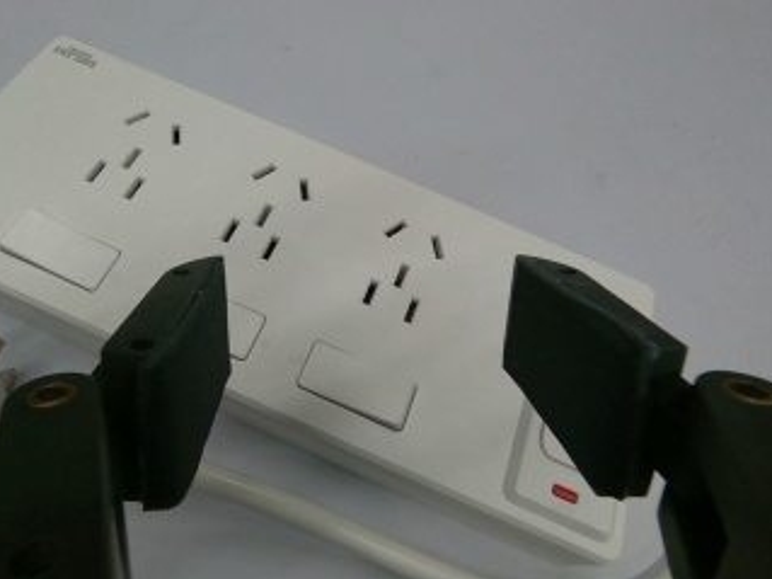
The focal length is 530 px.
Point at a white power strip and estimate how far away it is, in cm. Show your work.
Pixel: (110, 178)
Edge pixels: (235, 414), (349, 157)
Size in the image = sqrt((349 - 235)^2 + (414 - 157)^2) = 281 px
True size: about 8.5 cm
Distance from the camera = focal length * true size / size in the image = 530 * 8.5 / 281 = 16.0 cm
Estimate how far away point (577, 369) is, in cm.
8.6
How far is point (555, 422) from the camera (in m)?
0.092
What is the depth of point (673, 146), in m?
0.224
